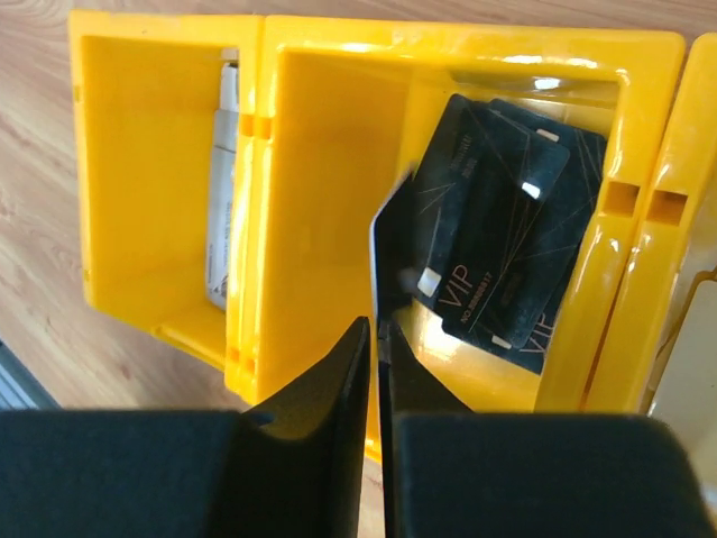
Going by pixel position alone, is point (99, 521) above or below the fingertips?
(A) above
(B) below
(B)
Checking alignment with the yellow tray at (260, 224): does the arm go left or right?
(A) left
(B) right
(A)
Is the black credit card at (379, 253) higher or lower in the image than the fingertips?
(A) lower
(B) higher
(B)
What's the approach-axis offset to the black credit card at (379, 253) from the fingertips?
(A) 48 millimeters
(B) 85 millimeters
(A)
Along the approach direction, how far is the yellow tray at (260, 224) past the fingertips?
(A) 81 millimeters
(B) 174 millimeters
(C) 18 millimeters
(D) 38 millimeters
(D)
